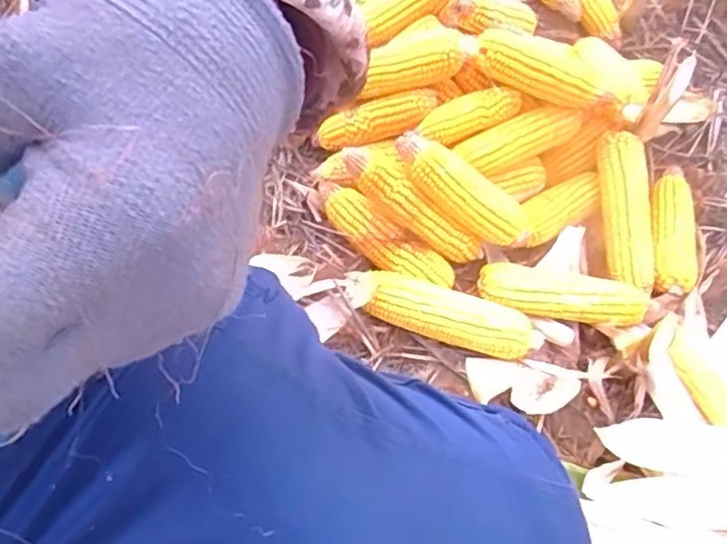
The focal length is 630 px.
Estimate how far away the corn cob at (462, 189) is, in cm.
71.2
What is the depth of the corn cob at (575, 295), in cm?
73.3
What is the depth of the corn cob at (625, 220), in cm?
78.5
